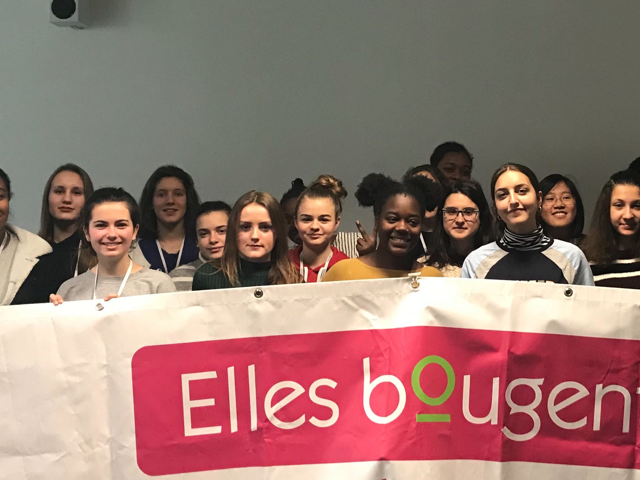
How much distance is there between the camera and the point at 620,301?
7.28 ft

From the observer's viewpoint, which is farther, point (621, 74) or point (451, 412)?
point (621, 74)

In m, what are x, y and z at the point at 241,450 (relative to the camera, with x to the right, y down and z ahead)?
(-0.19, 0.53, 2.34)

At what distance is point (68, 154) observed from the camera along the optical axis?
5836 millimetres

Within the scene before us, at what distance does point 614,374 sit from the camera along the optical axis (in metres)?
2.21

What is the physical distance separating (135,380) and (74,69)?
3881 mm

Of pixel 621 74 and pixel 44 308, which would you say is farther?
pixel 621 74

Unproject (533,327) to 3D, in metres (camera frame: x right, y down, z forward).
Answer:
(0.54, 0.22, 2.25)

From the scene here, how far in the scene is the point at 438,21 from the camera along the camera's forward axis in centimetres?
551

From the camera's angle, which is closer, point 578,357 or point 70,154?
point 578,357

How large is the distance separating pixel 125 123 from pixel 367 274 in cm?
312

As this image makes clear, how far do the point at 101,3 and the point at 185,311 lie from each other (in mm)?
3920

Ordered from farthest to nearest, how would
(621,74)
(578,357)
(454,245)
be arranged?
(621,74)
(454,245)
(578,357)

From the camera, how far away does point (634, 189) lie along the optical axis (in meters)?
3.36

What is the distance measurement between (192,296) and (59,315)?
35cm

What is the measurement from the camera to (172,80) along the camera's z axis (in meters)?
5.74

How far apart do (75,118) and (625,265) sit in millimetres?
3759

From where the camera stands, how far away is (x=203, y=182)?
5768 millimetres

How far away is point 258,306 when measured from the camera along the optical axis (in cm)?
236

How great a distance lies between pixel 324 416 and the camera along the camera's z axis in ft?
7.60

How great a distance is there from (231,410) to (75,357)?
424 mm

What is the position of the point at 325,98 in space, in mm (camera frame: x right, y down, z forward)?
(42, -897, 5635)

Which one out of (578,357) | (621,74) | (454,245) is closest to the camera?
(578,357)
